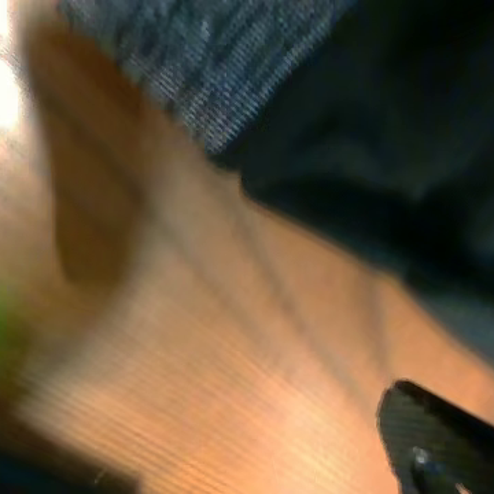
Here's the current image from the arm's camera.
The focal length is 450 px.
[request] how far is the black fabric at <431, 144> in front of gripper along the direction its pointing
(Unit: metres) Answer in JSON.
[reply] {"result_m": 0.030}
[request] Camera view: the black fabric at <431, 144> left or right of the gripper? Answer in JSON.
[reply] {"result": "right"}
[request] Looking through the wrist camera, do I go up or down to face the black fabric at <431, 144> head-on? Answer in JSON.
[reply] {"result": "up"}
